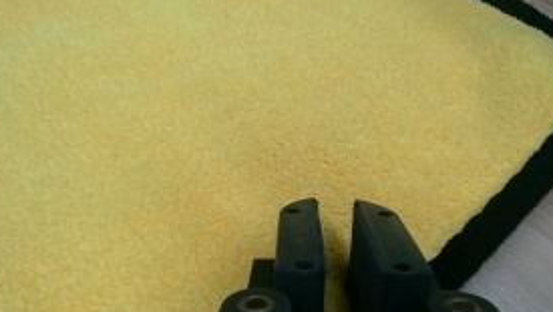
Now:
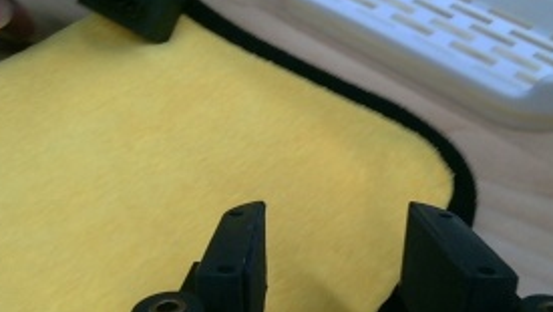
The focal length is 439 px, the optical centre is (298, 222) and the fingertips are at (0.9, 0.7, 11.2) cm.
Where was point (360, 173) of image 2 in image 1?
[473, 68]
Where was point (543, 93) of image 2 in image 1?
out of view
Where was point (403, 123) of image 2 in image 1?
[525, 21]
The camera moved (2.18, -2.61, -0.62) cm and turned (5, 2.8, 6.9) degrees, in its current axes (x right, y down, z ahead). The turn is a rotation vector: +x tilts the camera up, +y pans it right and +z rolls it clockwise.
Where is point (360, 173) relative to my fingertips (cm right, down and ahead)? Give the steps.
Same point in image 1: (473, 68)
Lens distortion: small
Without the rotation = (473, 68) rotated by (-5, -2.8, -6.9) degrees = (428, 94)
Disparity in y = 94 - 173 = -79 px
Pixels from centre = 94 - 222 = -128 px
Depth = (focal length * move down - pixels from centre * move ahead) / disparity = (439 * (-2.61) - (-128) * (-0.62)) / (-79) = (-1145.79 - 79.36) / (-79) = -1225.15 / (-79) = 15.5 cm
Right of the camera = (x - centre x) * depth / focal length = (360 - 298) * 15.5 / 439 = 2.2 cm
Down from the camera = (y - centre y) * depth / focal length = (173 - 222) * 15.5 / 439 = -1.7 cm
Offset = (right, down, depth) - fingertips = (2.2, -1.7, 15.5) - (0.9, 0.7, 11.2) = (1.3, -2.4, 4.3) cm
Is that point where the fingertips would close? no
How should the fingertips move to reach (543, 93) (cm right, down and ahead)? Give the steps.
Same point in image 1: out of view, so can't triangulate
Depth ≈ 16.5 cm
Right of the camera = (x - centre x) * depth / focal length = (543 - 298) * 16.5 / 439 = 9.2 cm
Down from the camera = (y - centre y) * depth / focal length = (93 - 222) * 16.5 / 439 = -4.8 cm
Offset = (right, down, depth) - fingertips = (9.2, -4.8, 16.5) - (0.9, 0.7, 11.2) = (8.3, -5.5, 5.3) cm
Is that point where the fingertips would close? no
